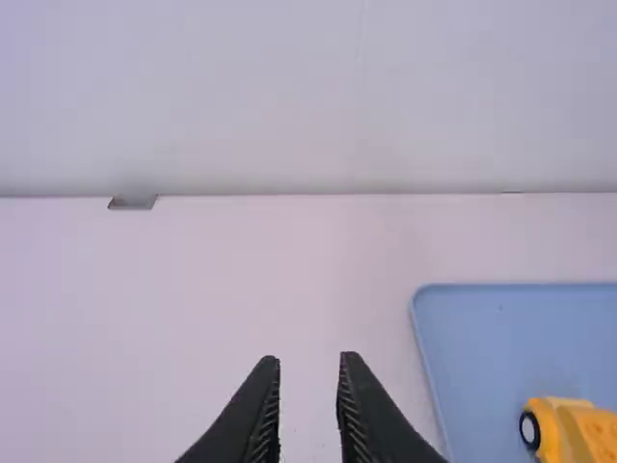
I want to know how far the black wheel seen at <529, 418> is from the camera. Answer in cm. It's roughly 30.1 centimetres from the lens.
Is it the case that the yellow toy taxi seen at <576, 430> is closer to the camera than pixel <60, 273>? yes
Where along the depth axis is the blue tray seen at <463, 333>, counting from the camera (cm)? 38.7 centimetres.
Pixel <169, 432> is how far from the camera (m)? I'd say 0.312 metres.
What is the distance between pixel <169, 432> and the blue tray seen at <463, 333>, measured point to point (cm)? About 29.2 centimetres, straight-line.
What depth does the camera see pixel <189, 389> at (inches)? It's roughly 13.4 inches from the lens.
